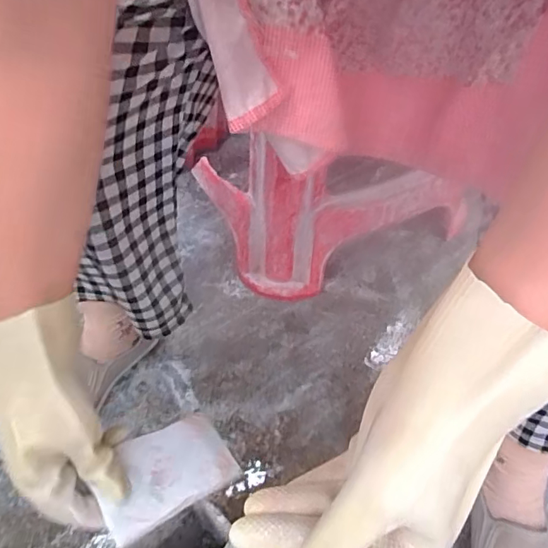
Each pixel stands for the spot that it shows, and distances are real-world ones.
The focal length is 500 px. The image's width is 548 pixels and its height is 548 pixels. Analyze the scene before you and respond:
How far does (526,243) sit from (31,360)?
279mm

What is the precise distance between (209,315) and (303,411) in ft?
0.610

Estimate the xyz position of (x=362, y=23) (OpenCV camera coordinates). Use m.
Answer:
(0.069, -0.194, 0.377)

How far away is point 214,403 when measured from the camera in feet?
2.017

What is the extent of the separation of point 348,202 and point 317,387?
0.772 ft

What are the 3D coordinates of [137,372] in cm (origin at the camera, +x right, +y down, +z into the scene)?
(-17.2, 12.4, 63.7)

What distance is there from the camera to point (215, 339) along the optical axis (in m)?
0.669

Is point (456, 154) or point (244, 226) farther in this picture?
point (244, 226)

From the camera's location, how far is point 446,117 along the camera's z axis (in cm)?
34.6

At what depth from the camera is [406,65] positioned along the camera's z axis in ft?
1.248

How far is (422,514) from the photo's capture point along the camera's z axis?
0.677 ft

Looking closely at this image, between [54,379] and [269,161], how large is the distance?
0.366 meters

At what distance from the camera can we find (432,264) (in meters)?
0.753

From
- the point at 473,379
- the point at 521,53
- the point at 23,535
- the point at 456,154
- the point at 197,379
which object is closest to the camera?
the point at 473,379

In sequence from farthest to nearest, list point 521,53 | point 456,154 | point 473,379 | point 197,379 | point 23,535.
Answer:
point 197,379 → point 23,535 → point 456,154 → point 521,53 → point 473,379

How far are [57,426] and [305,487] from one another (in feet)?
0.527

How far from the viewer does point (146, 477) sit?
14.41 inches

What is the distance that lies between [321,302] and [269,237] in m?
0.127

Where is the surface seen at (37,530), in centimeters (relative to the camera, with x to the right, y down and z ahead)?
(-24.3, 26.4, 52.5)

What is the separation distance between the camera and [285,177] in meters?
0.587

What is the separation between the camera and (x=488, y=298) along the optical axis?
200 millimetres

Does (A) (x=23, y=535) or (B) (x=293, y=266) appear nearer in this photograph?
(A) (x=23, y=535)

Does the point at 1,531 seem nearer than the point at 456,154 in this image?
No
